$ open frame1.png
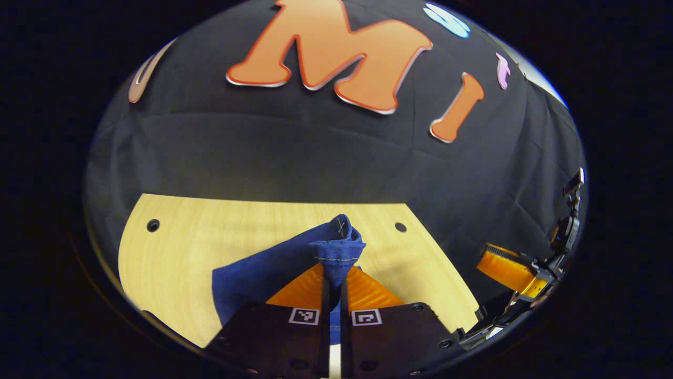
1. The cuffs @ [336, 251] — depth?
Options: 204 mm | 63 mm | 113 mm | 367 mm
113 mm
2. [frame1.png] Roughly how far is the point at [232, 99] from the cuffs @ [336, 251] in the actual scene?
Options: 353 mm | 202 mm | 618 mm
353 mm
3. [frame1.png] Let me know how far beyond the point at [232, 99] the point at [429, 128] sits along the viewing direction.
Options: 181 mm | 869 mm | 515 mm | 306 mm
181 mm
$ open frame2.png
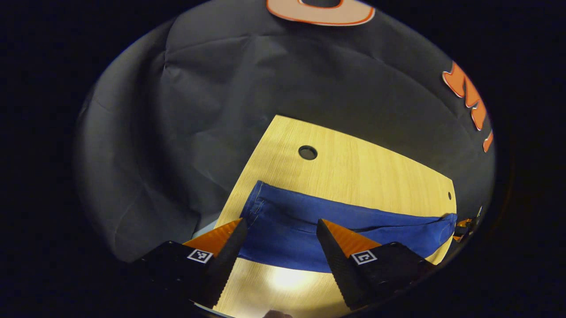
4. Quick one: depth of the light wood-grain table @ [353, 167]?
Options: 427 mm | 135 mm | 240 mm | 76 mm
427 mm
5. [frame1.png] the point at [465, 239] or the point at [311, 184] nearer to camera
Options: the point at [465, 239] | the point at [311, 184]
the point at [311, 184]
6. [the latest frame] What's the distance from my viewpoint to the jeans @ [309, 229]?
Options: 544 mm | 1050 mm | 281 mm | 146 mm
281 mm
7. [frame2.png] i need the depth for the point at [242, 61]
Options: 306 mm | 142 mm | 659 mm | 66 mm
306 mm
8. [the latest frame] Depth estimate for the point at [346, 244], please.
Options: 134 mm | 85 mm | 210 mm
85 mm
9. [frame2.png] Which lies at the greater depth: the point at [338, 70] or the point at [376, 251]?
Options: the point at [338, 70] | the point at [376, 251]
the point at [338, 70]
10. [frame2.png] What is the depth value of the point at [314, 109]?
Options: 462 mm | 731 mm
462 mm
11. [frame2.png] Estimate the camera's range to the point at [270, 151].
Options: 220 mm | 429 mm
429 mm
